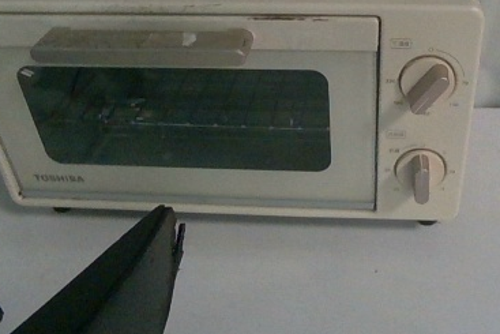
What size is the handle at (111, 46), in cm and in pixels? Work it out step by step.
Physical span ≈ 13.5 cm
Opposite edges: (33, 46), (250, 48)
Apparent span = √((250 − 33)² + (48 − 46)²) = 217 px
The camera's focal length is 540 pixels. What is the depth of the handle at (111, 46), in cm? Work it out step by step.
Depth = focal length × physical span / apparent span = 540 × 13.5 / 217 = 33.6 cm
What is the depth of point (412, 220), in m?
0.417
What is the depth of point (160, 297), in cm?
9.1
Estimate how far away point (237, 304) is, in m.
0.388
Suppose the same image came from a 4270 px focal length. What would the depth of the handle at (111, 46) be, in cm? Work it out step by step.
Depth = focal length × physical span / apparent span = 4270 × 13.5 / 217 = 265.6 cm
